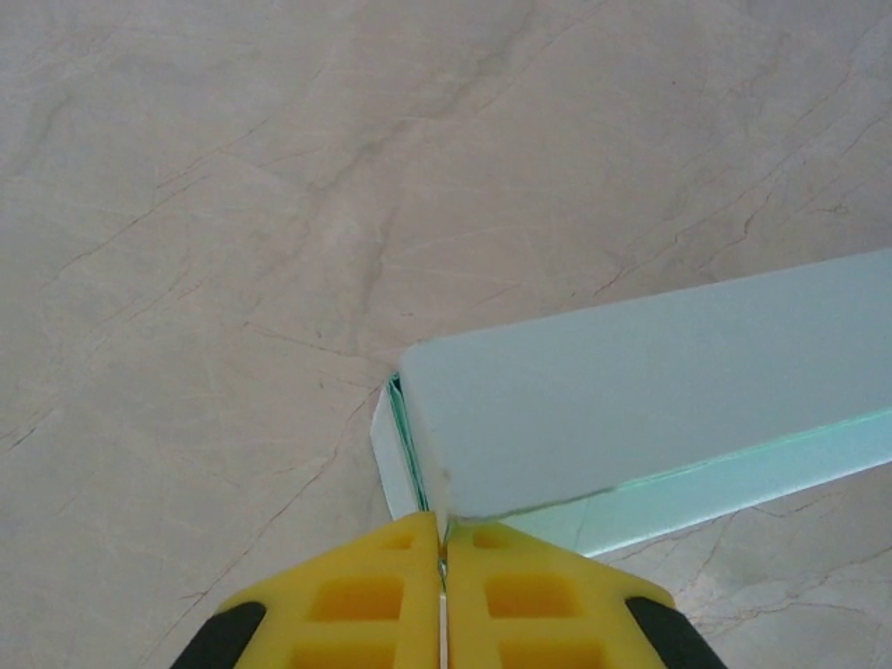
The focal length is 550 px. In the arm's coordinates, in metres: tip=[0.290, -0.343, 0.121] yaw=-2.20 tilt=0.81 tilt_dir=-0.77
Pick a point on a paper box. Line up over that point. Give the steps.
Paper box: pixel (655, 377)
Spot straight below the gripper: (395, 538)
Offset right in the picture ~ 0.036 m
Offset up in the picture ~ 0.027 m
Picture right, in the arm's axes = (cos(yaw), sin(yaw)) = (cos(-2.20), sin(-2.20)) = (-0.589, -0.808)
Picture up, in the arm's axes = (-sin(yaw), cos(yaw)) = (0.808, -0.589)
Move = offset right * picture right + offset up * picture up = 0.036 * (-0.589, -0.808) + 0.027 * (0.808, -0.589) = (0.001, -0.045) m
New position = tip + move = (0.290, -0.343) + (0.001, -0.045) = (0.291, -0.388) m
Length of the move = sqrt(0.001**2 + (-0.045)**2) = 0.045 m
Lined up to begin with (within 0.02 m)? 0.045 >= 0.02, so no
